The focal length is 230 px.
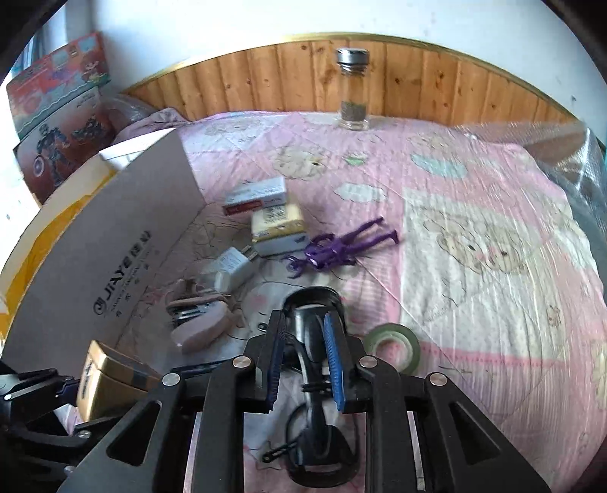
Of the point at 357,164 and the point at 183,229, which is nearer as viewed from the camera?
the point at 183,229

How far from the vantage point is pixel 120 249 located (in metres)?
0.183

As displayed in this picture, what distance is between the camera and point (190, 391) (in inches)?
2.57

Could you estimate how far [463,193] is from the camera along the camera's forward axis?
282 millimetres

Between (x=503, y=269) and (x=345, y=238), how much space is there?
0.630 feet

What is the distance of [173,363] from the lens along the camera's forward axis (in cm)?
16.7

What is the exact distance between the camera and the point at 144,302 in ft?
0.687

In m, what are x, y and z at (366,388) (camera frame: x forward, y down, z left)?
(0.068, 0.045, -0.022)

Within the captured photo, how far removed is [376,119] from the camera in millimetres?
484

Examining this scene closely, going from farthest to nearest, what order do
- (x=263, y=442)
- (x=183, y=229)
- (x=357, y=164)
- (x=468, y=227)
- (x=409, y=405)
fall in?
1. (x=357, y=164)
2. (x=183, y=229)
3. (x=468, y=227)
4. (x=263, y=442)
5. (x=409, y=405)

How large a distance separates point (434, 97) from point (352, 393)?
0.649m

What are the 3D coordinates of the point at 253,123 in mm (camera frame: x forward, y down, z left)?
(520, -345, 126)

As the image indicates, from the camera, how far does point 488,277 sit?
7.54 inches

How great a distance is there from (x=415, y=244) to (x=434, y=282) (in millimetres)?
50

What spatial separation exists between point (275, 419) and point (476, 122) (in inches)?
28.74

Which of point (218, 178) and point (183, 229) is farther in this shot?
point (218, 178)

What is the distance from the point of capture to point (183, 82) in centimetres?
52.5

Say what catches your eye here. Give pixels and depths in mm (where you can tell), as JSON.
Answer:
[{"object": "jar", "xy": [352, 88], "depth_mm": 379}, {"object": "charger", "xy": [231, 267], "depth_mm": 205}, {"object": "tape roll", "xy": [392, 347], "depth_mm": 162}, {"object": "pink stapler", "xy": [200, 318], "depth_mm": 172}, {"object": "black glasses", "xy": [314, 383]}]
